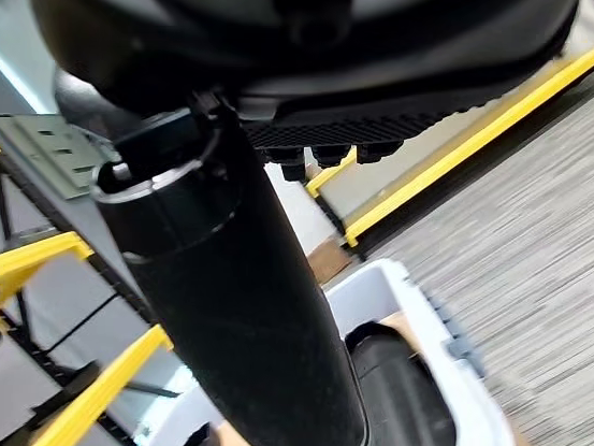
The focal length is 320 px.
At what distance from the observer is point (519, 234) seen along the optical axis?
1.086 m

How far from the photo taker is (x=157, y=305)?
71mm

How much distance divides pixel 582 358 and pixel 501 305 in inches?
10.07

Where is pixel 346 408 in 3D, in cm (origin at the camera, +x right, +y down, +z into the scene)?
(1.4, 5.3, 9.2)

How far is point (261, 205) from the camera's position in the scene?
0.068 m

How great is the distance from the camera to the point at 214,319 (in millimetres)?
70

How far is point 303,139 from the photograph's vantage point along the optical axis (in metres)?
0.082

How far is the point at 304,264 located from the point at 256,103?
0.039 m

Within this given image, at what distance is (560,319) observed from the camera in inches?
28.79

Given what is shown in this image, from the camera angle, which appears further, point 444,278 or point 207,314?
point 444,278

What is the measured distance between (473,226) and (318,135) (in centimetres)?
146.3

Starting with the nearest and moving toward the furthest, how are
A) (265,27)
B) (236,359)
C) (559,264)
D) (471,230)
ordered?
(265,27) → (236,359) → (559,264) → (471,230)

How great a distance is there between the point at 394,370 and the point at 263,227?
38.8 cm

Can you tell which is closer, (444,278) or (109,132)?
(109,132)

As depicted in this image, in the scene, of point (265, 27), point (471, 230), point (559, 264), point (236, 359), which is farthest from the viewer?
point (471, 230)

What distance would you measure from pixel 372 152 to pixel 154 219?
8.9cm

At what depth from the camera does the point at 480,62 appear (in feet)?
0.194

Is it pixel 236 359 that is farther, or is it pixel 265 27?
pixel 236 359

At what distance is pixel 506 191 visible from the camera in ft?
4.577

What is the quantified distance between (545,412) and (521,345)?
0.170 meters

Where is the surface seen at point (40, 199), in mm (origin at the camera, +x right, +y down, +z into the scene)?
(-740, -68, 926)

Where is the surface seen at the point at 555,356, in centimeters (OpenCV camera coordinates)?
(53.7, 27.6, 66.9)

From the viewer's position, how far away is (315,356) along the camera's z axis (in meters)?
0.081
